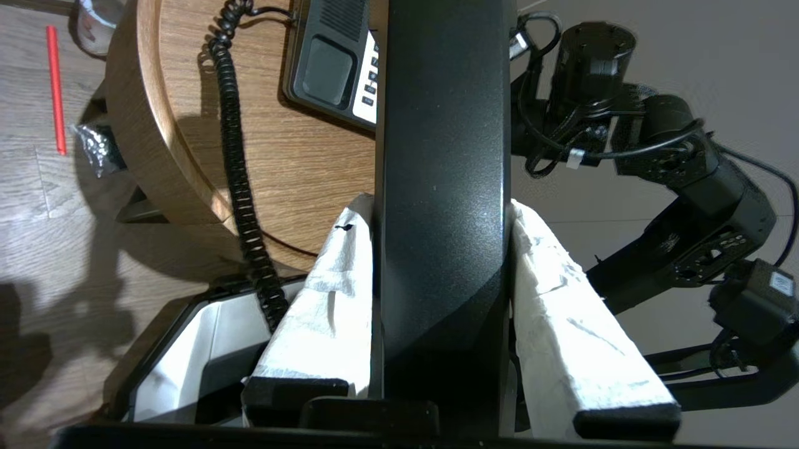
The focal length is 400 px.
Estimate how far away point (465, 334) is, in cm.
11.5
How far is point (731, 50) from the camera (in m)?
0.826
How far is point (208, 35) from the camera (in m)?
0.342
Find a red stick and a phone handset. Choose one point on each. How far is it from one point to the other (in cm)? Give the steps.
Red stick: at (56, 86), depth ≈ 74.6 cm
Phone handset: at (443, 187), depth ≈ 11.9 cm
Difference in the image plane ≈ 70.5 cm
Depth difference = 74.6 - 11.9 = 62.7 cm
Straight-line distance = sqrt(difference in the image plane^2 + depth difference^2) = sqrt(70.5^2 + 62.7^2) = 94.3 cm
